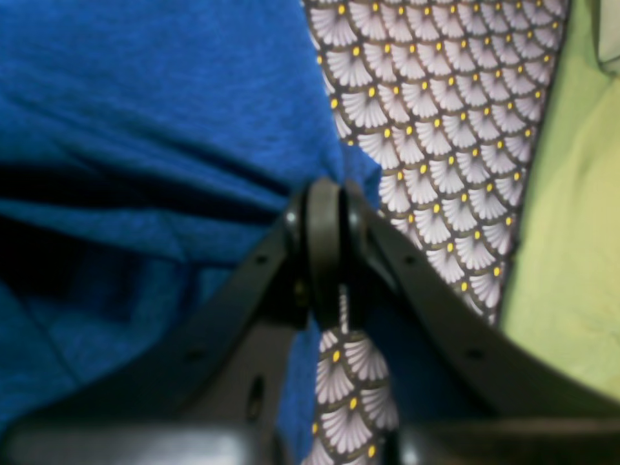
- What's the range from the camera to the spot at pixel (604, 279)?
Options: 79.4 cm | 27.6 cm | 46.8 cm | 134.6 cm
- 27.6 cm
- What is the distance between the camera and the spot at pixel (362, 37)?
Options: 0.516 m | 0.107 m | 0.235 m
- 0.235 m
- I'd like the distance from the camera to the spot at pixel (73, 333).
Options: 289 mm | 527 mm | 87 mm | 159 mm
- 159 mm
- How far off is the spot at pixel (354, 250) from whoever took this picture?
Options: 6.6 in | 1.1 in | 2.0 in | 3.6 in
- 3.6 in
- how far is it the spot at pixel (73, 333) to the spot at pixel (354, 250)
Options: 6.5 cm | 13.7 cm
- 13.7 cm
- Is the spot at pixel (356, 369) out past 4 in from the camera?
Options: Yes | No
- Yes
